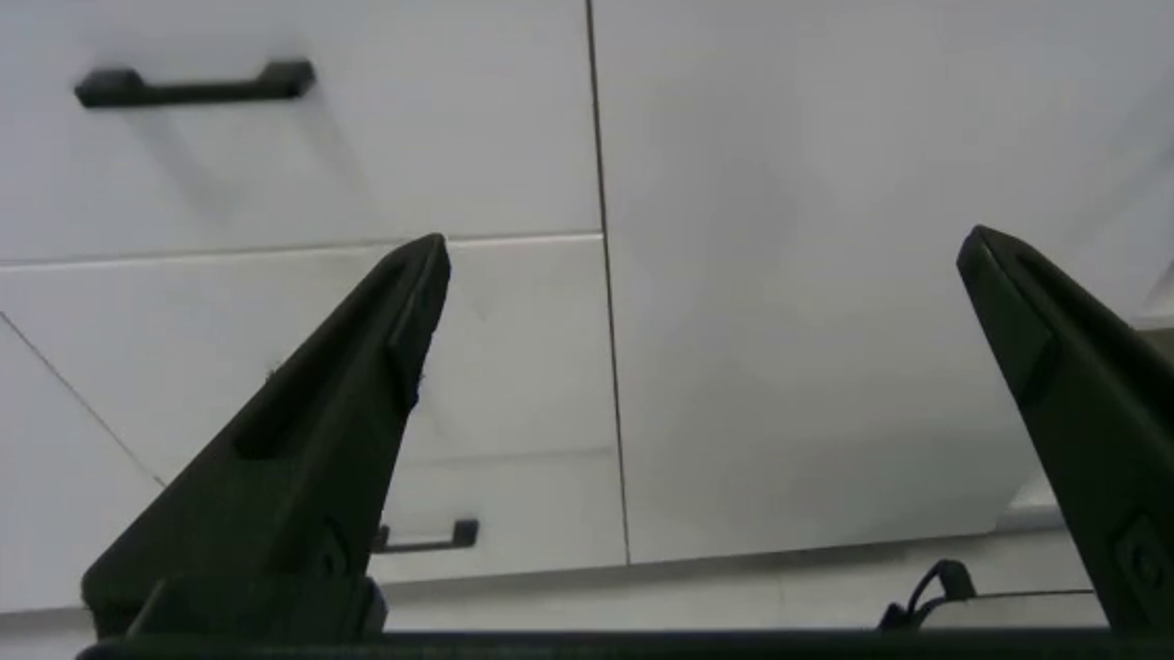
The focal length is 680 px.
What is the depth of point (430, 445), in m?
0.525
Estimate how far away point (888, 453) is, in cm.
59.5
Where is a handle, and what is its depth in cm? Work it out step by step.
Location: (113, 88)
Edges: (75, 90), (313, 78)
Size in the image = sqrt((313 - 75)^2 + (90 - 78)^2) = 238 px
Real size: about 10.6 cm
Distance = focal length * real size / size in the image = 680 * 10.6 / 238 = 30.3 cm
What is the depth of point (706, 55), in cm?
33.9
